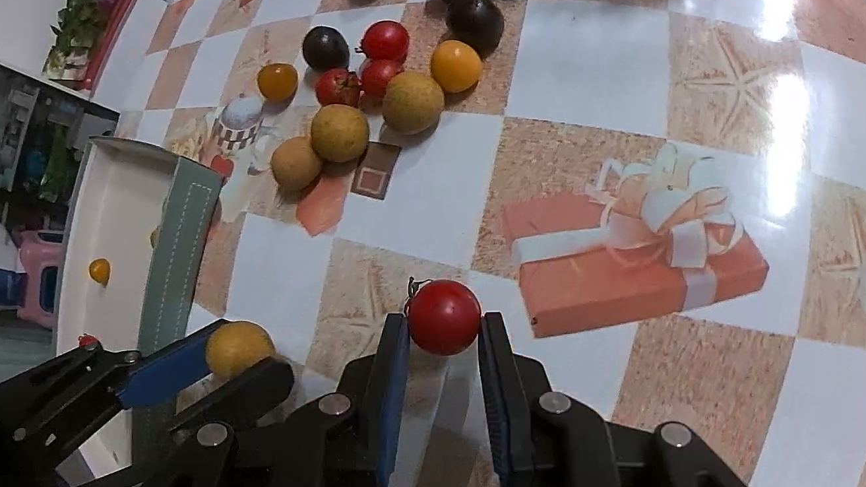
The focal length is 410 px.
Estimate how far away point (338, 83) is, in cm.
17.3
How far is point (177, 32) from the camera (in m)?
0.295
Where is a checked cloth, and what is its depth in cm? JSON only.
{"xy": [649, 92], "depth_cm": 14.0}
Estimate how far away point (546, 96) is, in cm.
15.6
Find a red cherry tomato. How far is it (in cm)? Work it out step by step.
Pixel: (444, 317)
Opposite edges: (402, 311), (479, 323)
Apparent span = sqrt((479 - 402)**2 + (323 - 311)**2) = 78 px
Real span ~ 2.4 cm
Depth = focal length * real span / apparent span = 410 * 2.4 / 78 = 12.6 cm
